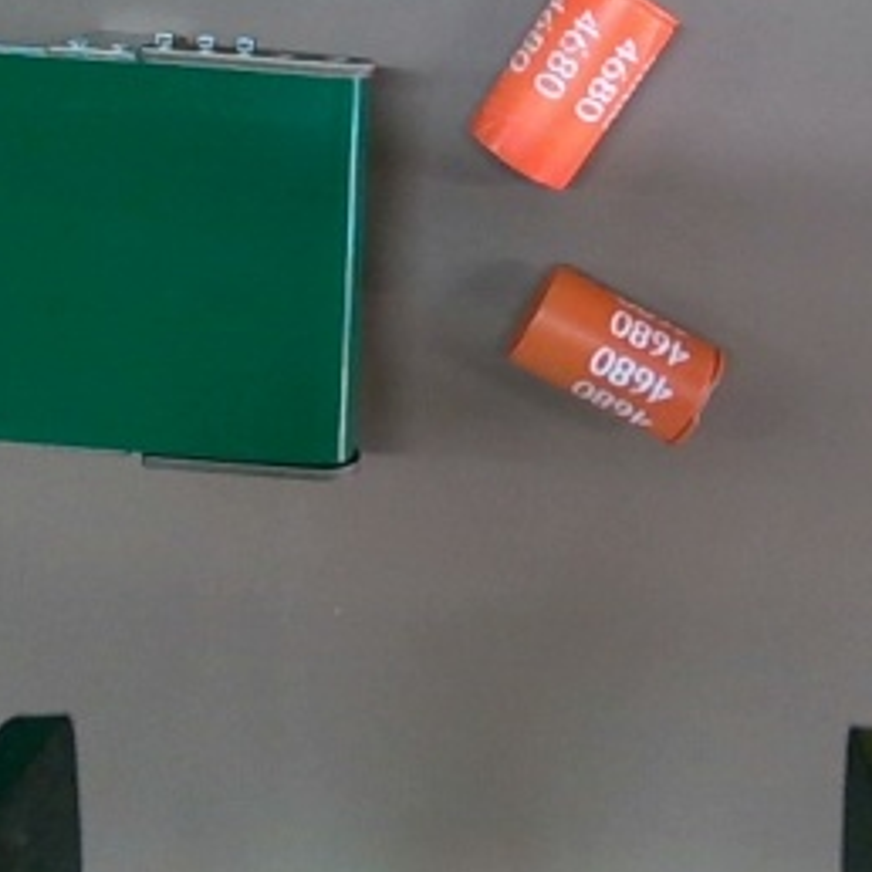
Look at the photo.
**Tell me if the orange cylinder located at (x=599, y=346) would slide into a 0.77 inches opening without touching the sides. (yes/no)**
no

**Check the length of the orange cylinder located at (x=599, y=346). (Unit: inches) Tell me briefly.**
Around 3.1 inches long.

